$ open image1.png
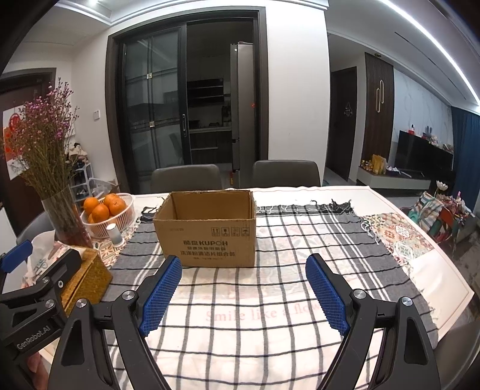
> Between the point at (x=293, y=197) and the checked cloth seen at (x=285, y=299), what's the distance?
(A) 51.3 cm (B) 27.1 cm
A
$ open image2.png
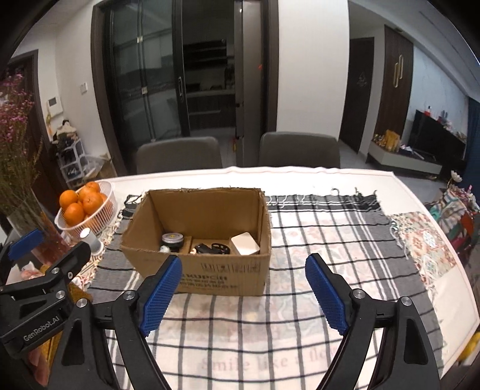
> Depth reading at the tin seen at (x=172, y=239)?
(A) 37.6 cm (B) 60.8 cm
A
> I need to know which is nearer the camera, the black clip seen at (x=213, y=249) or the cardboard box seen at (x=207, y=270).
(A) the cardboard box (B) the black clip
A
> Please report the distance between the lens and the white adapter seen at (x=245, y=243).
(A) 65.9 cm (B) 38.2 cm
B
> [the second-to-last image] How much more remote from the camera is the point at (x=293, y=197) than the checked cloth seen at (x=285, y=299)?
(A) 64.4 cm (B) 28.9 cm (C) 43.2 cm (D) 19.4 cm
C
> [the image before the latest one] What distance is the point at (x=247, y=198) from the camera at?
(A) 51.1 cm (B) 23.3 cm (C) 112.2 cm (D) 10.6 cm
A
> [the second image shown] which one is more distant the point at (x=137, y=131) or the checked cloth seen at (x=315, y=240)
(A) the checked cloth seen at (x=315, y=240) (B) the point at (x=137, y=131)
B
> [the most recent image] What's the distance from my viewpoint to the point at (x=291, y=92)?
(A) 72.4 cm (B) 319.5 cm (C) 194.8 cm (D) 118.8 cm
D
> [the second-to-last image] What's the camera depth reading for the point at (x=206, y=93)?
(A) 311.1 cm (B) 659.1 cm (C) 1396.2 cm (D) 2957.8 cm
A
